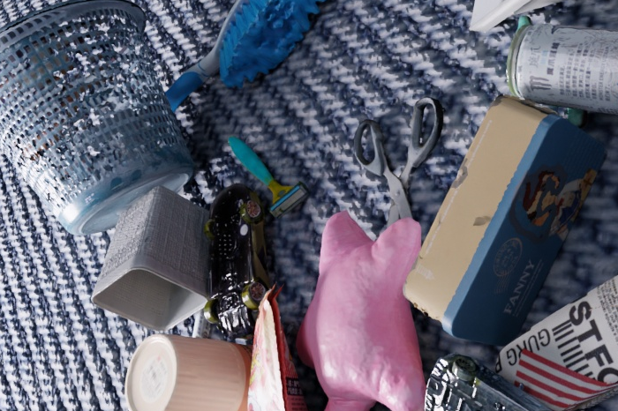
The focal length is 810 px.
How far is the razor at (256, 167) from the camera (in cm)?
83.0
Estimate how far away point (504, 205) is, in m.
0.556
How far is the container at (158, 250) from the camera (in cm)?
84.1
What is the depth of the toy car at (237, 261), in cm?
80.3
